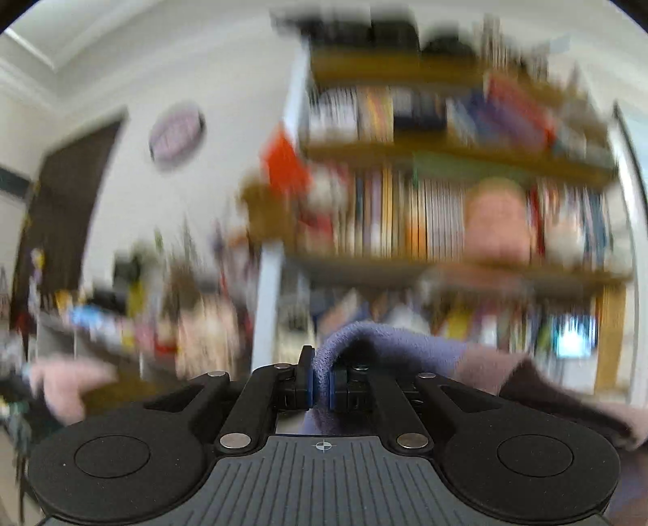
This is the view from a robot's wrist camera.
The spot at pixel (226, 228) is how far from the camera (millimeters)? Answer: about 974 mm
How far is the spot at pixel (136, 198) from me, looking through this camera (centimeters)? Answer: about 113.4 cm
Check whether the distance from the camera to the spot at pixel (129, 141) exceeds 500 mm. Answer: yep
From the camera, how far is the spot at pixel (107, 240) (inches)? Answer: about 45.1 in
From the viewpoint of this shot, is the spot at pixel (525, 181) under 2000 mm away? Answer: yep
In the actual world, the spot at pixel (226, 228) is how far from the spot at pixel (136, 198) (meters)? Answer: about 0.568 m
